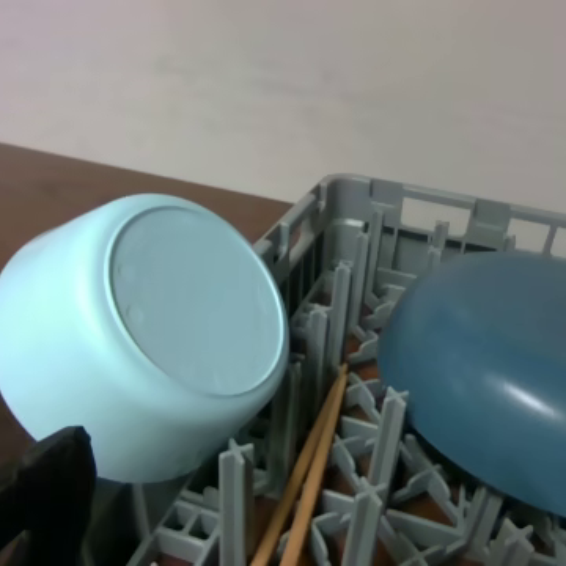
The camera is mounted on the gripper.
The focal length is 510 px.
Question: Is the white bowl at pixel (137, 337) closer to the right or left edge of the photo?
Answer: Left

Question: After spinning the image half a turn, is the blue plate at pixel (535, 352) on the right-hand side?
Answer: No

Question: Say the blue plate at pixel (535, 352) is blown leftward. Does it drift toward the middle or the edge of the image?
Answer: The middle

